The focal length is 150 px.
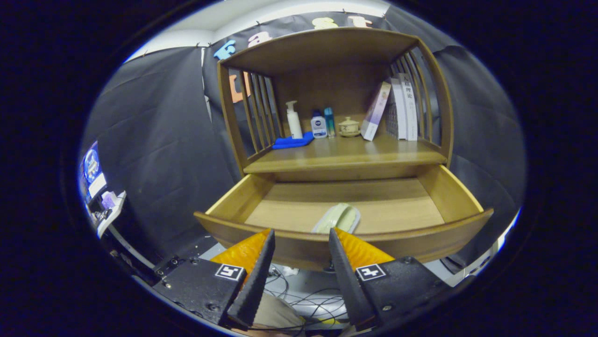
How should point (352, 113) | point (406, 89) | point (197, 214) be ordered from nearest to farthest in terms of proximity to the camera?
point (197, 214) → point (406, 89) → point (352, 113)

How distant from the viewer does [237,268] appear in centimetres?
6.3

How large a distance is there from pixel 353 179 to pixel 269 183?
0.881 feet

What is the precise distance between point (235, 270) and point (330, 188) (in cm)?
39.1

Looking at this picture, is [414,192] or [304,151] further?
[304,151]

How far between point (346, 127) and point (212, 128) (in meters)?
1.003

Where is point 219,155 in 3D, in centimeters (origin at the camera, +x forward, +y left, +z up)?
(104.7, 65.9, 13.4)

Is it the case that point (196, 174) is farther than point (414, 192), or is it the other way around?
point (196, 174)

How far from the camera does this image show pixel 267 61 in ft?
1.125

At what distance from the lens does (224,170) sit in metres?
1.092

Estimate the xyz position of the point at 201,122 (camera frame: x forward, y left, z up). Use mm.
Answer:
(882, 770, 416)

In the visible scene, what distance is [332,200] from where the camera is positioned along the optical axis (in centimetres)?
37.9

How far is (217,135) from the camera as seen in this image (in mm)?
1009

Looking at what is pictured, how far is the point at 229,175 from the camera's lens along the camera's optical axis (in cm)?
113.0

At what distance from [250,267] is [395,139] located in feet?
1.732

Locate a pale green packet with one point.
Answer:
(337, 218)

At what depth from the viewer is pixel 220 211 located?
0.270m

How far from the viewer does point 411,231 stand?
0.122 metres
